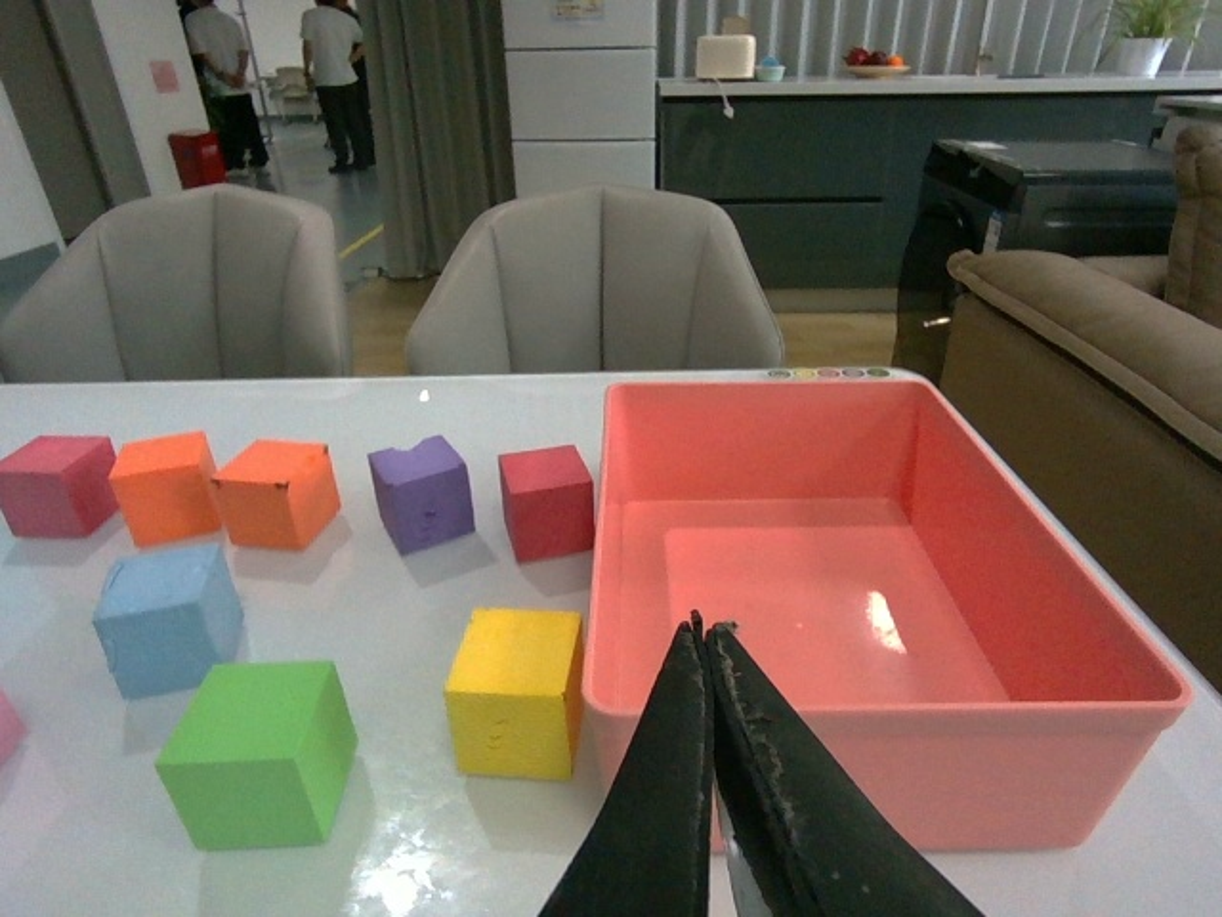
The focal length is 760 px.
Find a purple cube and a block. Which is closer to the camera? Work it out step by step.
Purple cube: pixel (422, 486), depth ~ 55.0 cm
Block: pixel (260, 749), depth ~ 33.6 cm
Compare the depths: 33.6 < 55.0
Closer: block
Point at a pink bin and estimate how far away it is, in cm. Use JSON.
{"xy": [978, 677], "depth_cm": 44.6}
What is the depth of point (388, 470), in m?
0.556
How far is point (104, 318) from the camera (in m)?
1.052
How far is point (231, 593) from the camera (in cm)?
49.2
